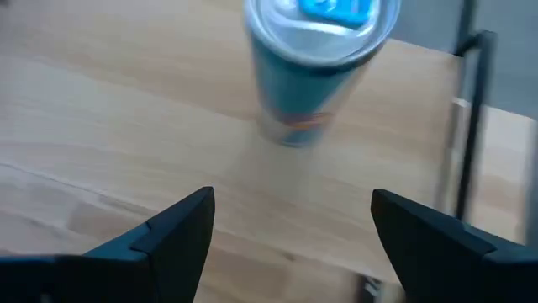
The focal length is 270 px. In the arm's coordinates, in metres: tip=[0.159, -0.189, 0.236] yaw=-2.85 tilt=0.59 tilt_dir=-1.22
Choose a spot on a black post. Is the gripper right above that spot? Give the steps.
Black post: at (471, 126)
Spot straight below the gripper: (294, 207)
Gap right in the image ~ 0.127 m
Gap up in the image ~ 0.056 m
Image right, in the arm's axes = (cos(yaw), sin(yaw)) = (cos(-2.85), sin(-2.85)) = (-0.958, -0.287)
Image up, in the arm's axes = (-sin(yaw), cos(yaw)) = (0.287, -0.958)
Move = gap right * image right + gap up * image up = 0.127 * (-0.958, -0.287) + 0.056 * (0.287, -0.958) = (-0.106, -0.090) m
New position = tip + move = (0.159, -0.189) + (-0.106, -0.090) = (0.053, -0.279) m
Distance to move = sqrt((-0.106)**2 + (-0.090)**2) = 0.139 m
Lined up (within 0.02 m)? 0.139 >= 0.02, so no
